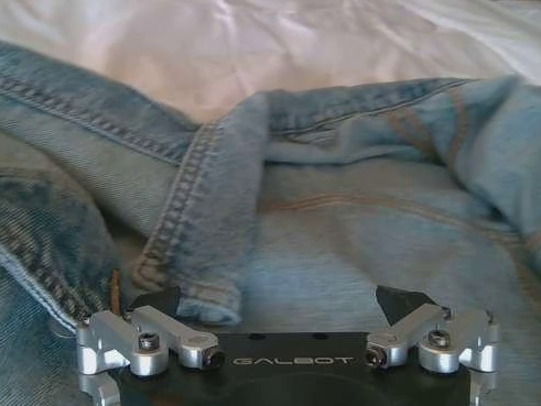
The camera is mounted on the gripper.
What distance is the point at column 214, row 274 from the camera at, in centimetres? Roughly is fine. about 24 centimetres
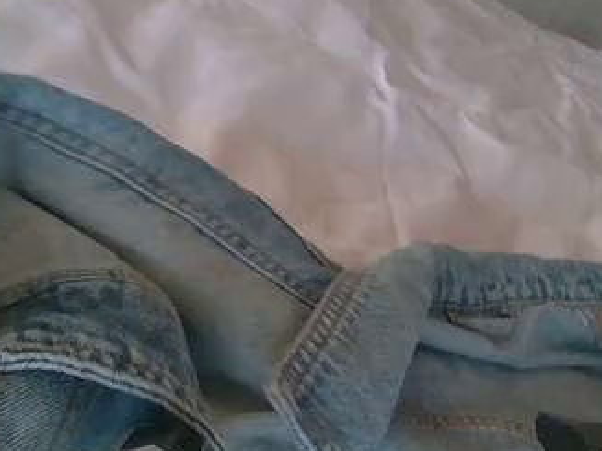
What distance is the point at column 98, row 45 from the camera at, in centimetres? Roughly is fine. about 54 centimetres
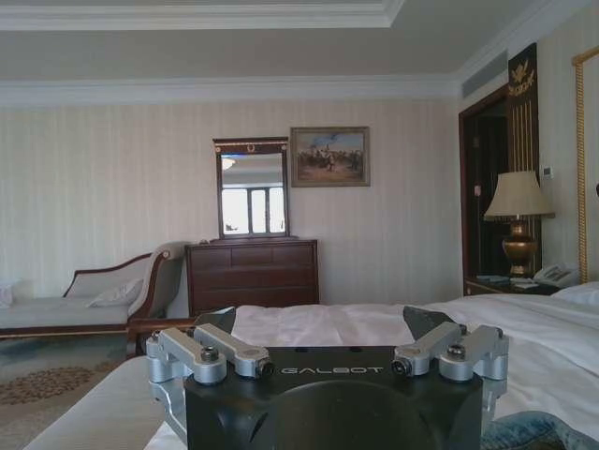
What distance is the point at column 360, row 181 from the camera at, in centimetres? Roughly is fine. about 379 centimetres
